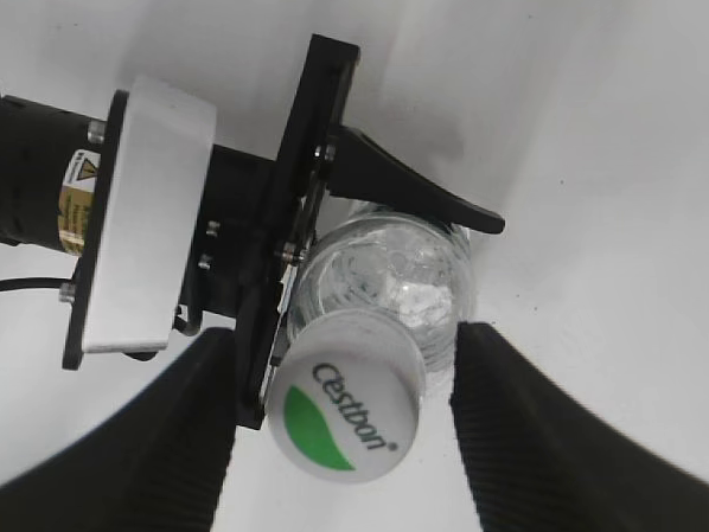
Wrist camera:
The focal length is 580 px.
<question>what is distance of point (211, 274) to the camera</question>
<answer>0.140 m</answer>
<question>Which one is closer to the lens, point (257, 185) or point (554, 12), in this image?</question>
<answer>point (257, 185)</answer>
<question>Tell me how far into the scene the cap at pixel (345, 411) sits, measured from the camera.</question>
<answer>0.082 m</answer>
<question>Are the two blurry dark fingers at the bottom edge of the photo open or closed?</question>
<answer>Open, with a gap between them</answer>
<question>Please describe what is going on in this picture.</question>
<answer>A clear plastic bottle with a white cap is seen from above on a pale surface, next to a black robotic gripper that comes in from the left. Two blurry dark fingers reach in from the bottom corners, on either side of the cap.</answer>
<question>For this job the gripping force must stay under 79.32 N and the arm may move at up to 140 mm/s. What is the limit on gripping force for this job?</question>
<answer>The gripping force must stay under 79.32 N.</answer>
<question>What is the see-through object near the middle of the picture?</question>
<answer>A clear plastic bottle</answer>
<question>How far is point (260, 13) from me, looking through this camera?</question>
<answer>0.196 m</answer>
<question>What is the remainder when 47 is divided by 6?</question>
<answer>5</answer>
